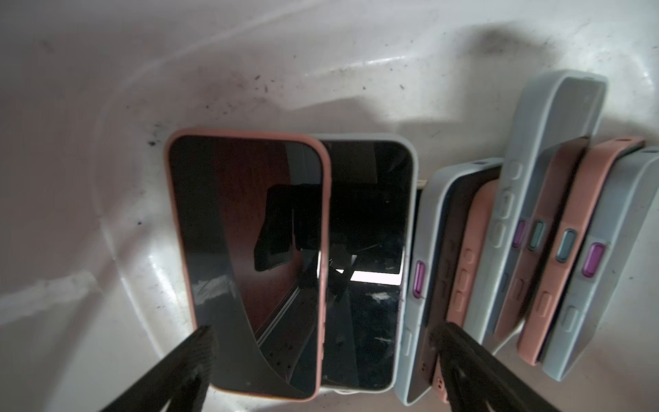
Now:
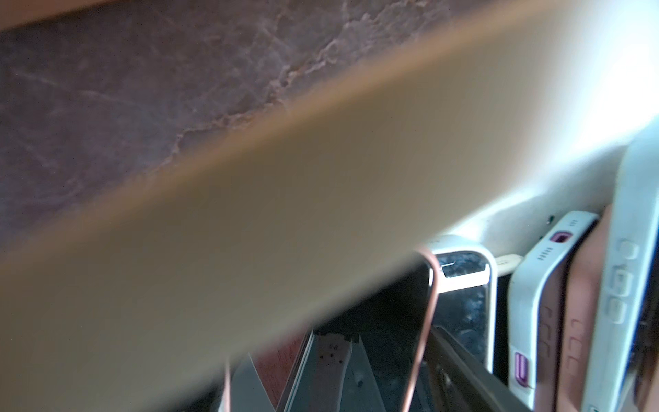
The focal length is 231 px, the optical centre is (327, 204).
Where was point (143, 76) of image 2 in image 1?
out of view
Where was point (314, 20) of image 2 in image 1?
out of view
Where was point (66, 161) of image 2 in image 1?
out of view
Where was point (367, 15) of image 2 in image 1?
out of view
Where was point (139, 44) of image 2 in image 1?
out of view
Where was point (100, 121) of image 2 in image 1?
out of view
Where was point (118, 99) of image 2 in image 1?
out of view
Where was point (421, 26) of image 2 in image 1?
out of view
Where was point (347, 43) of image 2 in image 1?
out of view
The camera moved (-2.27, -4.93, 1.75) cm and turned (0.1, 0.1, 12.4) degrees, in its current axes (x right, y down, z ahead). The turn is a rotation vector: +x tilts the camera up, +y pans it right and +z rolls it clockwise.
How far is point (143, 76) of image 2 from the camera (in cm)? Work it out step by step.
Same point in image 1: out of view, so can't triangulate
Depth ~ 6.8 cm
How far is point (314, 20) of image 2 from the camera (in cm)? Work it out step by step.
Same point in image 1: out of view, so can't triangulate
Depth ~ 7.5 cm
